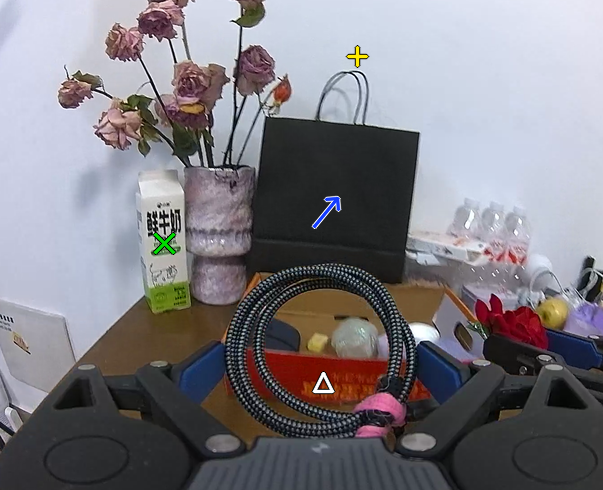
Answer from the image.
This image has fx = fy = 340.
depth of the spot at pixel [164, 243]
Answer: 51.0 cm
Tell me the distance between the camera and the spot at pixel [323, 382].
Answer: 33.6 cm
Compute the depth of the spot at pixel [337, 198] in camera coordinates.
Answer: 52.7 cm
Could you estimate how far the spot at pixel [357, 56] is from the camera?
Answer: 56.5 cm
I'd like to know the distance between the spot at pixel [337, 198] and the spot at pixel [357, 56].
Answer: 29.8 cm
